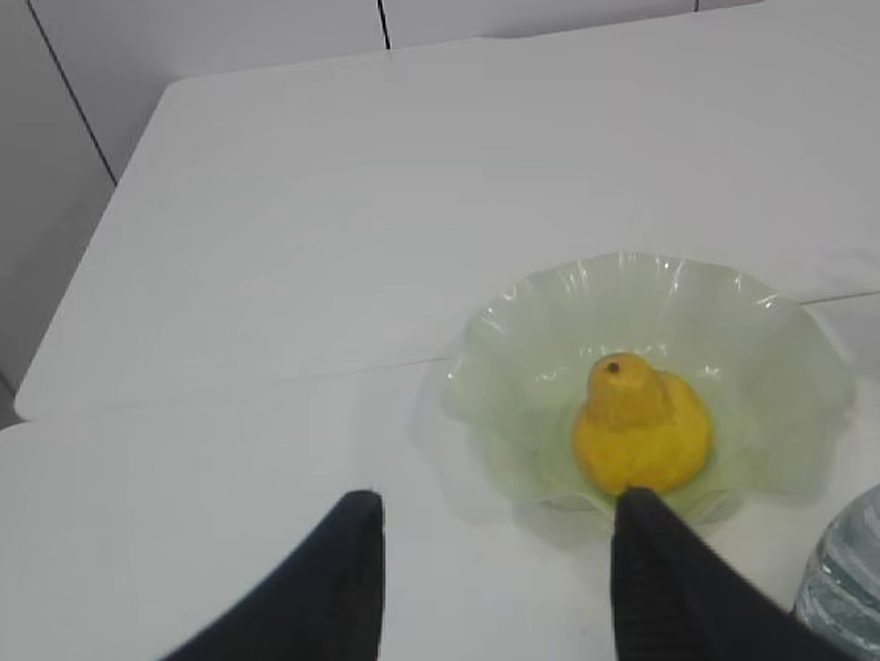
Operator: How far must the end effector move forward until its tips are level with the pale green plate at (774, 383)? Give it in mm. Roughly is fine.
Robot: 303 mm
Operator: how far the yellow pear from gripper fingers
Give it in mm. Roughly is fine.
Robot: 274 mm
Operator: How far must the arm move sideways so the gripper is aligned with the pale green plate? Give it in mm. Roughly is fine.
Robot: right by 165 mm
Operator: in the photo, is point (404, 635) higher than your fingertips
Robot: no
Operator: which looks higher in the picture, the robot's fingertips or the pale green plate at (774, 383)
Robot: the pale green plate at (774, 383)
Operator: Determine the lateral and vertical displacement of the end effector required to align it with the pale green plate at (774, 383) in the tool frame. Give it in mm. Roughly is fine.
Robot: right by 165 mm, then down by 107 mm
